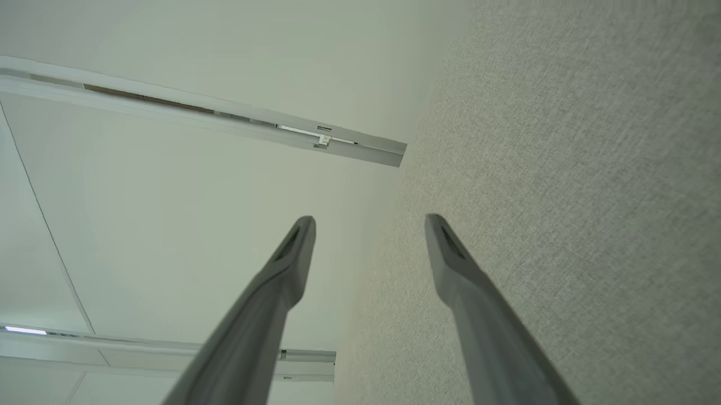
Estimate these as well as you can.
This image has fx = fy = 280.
<question>What's the camera depth reading for point (337, 228)?
a) 90.2 cm
b) 282.8 cm
c) 159.7 cm</question>
<answer>a) 90.2 cm</answer>
<question>Find the real distance, not the image one, between point (592, 41) and point (115, 199).
a) 102.5 cm
b) 49.7 cm</question>
<answer>a) 102.5 cm</answer>
<question>Which of these is closer to the viewer: point (596, 319) or point (412, 103)?
a) point (412, 103)
b) point (596, 319)</question>
<answer>b) point (596, 319)</answer>
